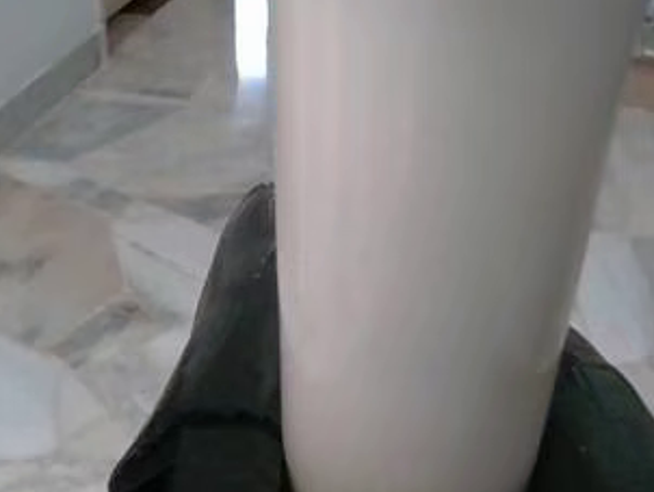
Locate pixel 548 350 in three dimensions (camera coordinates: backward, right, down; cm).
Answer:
(-6.1, 1.5, 0.7)

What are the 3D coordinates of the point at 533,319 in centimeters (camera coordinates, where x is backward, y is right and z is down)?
(-5.9, 1.4, 0.5)

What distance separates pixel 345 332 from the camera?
59mm

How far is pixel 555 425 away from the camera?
0.071 meters

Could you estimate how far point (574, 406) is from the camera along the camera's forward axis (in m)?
0.073

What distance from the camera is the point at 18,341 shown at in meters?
1.199

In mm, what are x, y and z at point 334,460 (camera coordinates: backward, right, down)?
(-65, 1, 16)

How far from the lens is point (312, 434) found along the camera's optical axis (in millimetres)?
64

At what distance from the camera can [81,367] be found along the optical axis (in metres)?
1.164

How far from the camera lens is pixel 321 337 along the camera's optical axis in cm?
6.0

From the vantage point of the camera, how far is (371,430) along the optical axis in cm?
6.2

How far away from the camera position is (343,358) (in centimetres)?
6.0
